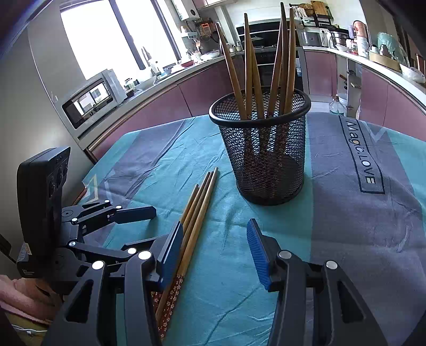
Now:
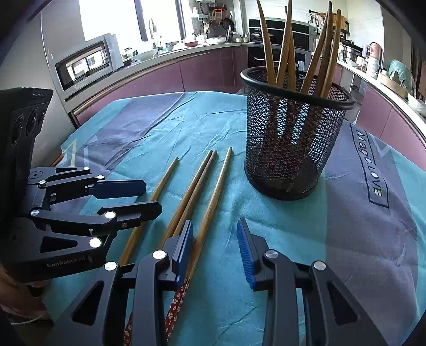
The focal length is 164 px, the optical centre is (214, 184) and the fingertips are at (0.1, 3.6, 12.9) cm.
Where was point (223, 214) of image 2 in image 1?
[219, 224]
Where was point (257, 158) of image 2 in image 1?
[241, 174]
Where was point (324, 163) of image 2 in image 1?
[302, 166]
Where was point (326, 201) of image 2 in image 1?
[313, 199]
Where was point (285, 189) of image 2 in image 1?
[269, 197]
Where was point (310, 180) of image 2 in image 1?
[291, 184]
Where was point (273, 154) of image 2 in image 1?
[253, 168]
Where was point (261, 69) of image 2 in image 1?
[230, 96]
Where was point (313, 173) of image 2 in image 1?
[293, 177]
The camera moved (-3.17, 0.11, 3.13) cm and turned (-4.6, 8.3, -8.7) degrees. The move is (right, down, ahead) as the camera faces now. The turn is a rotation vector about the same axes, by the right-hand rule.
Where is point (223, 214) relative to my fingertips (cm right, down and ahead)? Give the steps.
Match in image 1: (219, 224)
Lens distortion: small
Corrected for the turn = (219, 224) rotated by (4.6, -8.3, 8.7) degrees = (190, 209)
Parallax in x = 190 − 223 = -33 px
Pixels from centre = 190 − 214 = -24 px
Depth = (focal length × move right − pixels from centre × move ahead) ÷ parallax = (164 × (-3.17) − (-24) × 3.13) ÷ (-33) = (-519.88 − (-75.12)) ÷ (-33) = -444.76 ÷ (-33) = 13.5 cm
Right of the camera = (x − centre x) × depth ÷ focal length = (223 − 214) × 13.5 ÷ 164 = 0.7 cm
Down from the camera = (y − centre y) × depth ÷ focal length = (214 − 184) × 13.5 ÷ 164 = 2.5 cm
Offset = (right, down, depth) − fingertips = (0.7, 2.5, 13.5) − (0.1, 3.6, 12.9) = (0.6, -1.1, 0.6) cm
Would closing now pinch that exact spot? maybe
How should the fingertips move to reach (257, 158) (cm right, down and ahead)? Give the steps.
Match in image 1: (241, 174)
Lens distortion: small
Corrected for the turn = (241, 174) rotated by (4.6, -8.3, 8.7) degrees = (219, 163)
Parallax in x = 219 − 257 = -38 px
Pixels from centre = 219 − 214 = 5 px
Depth = (focal length × move right − pixels from centre × move ahead) ÷ parallax = (164 × (-3.17) − 5 × 3.13) ÷ (-38) = (-519.88 − 15.65) ÷ (-38) = -535.53 ÷ (-38) = 14.1 cm
Right of the camera = (x − centre x) × depth ÷ focal length = (257 − 214) × 14.1 ÷ 164 = 3.7 cm
Down from the camera = (y − centre y) × depth ÷ focal length = (158 − 184) × 14.1 ÷ 164 = -2.2 cm
Offset = (right, down, depth) − fingertips = (3.7, -2.2, 14.1) − (0.1, 3.6, 12.9) = (3.6, -5.8, 1.2) cm
Would closing now pinch that exact spot? no
